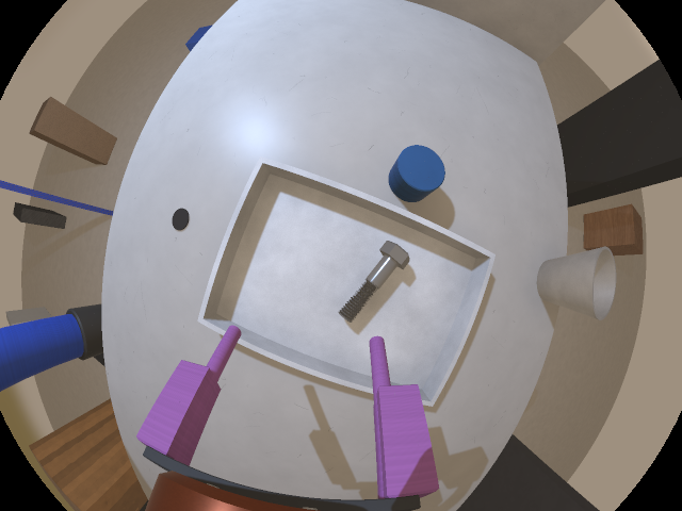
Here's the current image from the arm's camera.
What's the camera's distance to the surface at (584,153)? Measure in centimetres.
~77.6 centimetres.
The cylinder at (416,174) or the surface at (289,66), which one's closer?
The cylinder at (416,174).
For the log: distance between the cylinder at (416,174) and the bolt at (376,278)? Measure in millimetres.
~97 millimetres.
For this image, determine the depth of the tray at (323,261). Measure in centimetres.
~21.8 centimetres.
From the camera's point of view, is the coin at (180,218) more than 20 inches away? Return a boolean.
False
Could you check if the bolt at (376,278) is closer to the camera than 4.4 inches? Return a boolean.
False
